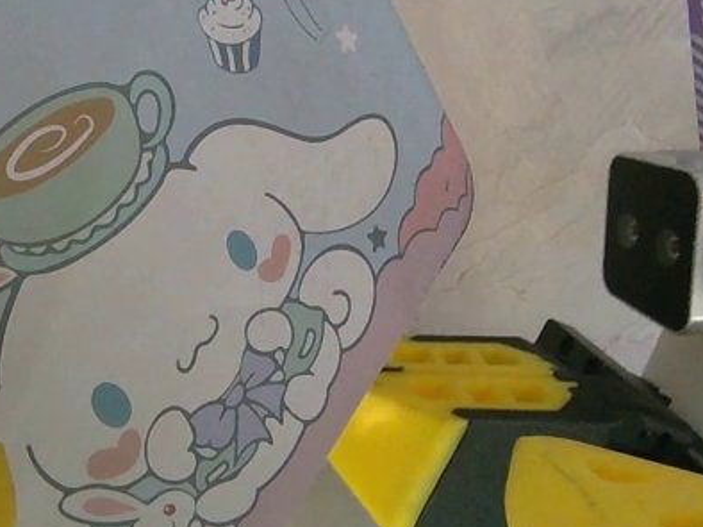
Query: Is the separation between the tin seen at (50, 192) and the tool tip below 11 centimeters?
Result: Yes
